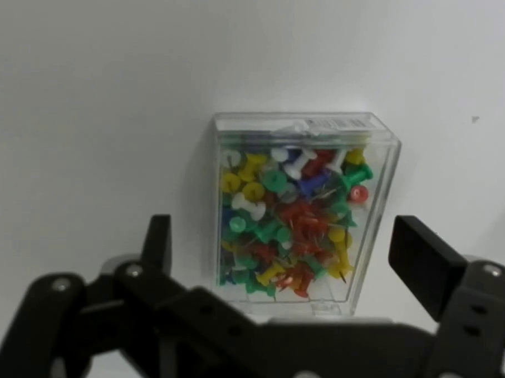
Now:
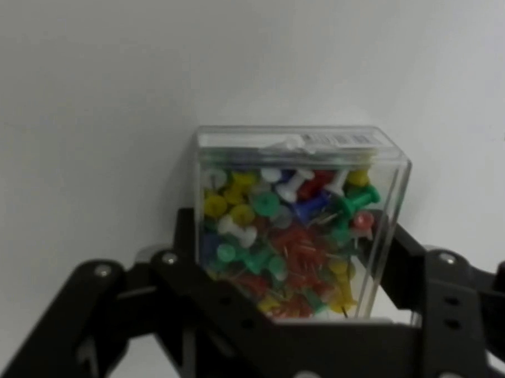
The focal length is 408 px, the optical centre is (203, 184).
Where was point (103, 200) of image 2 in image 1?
[125, 194]
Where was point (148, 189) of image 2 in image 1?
[165, 182]
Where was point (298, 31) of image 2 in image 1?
[292, 34]
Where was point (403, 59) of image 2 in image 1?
[390, 52]
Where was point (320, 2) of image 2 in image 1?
[311, 7]
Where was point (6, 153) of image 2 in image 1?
[38, 157]
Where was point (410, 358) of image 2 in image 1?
on the gripper
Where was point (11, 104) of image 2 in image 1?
[40, 114]
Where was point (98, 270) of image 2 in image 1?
on the gripper
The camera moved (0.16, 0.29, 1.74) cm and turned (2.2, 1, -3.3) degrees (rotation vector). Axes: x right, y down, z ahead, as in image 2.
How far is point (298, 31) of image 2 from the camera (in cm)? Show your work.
Match in image 1: (292, 34)
Lens distortion: small
Without the rotation = (292, 34) rotated by (-2.2, -1, 3.3) degrees = (291, 57)
Shift in y = 57 - 31 = 26 px
Pixels from centre = 57 - 184 = -127 px
Depth = (focal length * move down - pixels from centre * move ahead) / shift = (408 * 0.29 - (-127) * 1.74) / 26 = (118.32 - (-220.98)) / 26 = 339.3 / 26 = 13.1 cm
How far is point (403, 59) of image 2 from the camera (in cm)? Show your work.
Match in image 1: (390, 52)
Lens distortion: small
Without the rotation = (390, 52) rotated by (-2.2, -1, 3.3) degrees = (386, 81)
Shift in y = 81 - 59 = 22 px
Pixels from centre = 81 - 184 = -103 px
Depth = (focal length * move down - pixels from centre * move ahead) / shift = (408 * 0.29 - (-103) * 1.74) / 22 = (118.32 - (-179.22)) / 22 = 297.54 / 22 = 13.5 cm
